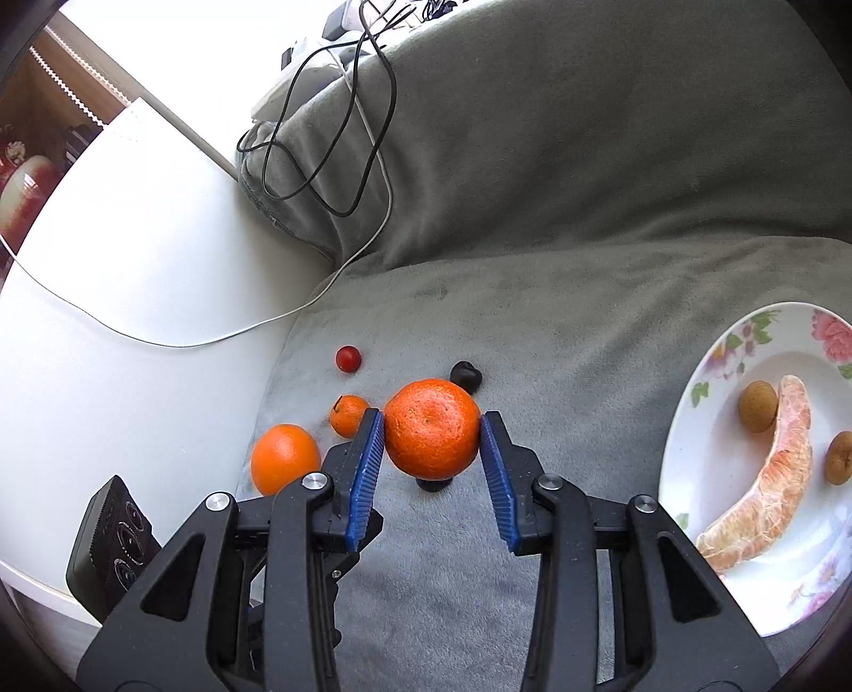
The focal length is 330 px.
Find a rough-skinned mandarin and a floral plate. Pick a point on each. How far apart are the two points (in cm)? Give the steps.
Rough-skinned mandarin: at (433, 429), depth ≈ 11.5 cm
Floral plate: at (692, 426), depth ≈ 11.9 cm
Difference across the image ≈ 13.0 cm
Depth difference = 11.9 − 11.5 = 0.4 cm
Total distance = √(difference across the image² + depth difference²) = √(13.0² + 0.4²) = 13.0 cm
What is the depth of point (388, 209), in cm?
33.1
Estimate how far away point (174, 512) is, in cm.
26.7
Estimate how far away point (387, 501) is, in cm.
22.6
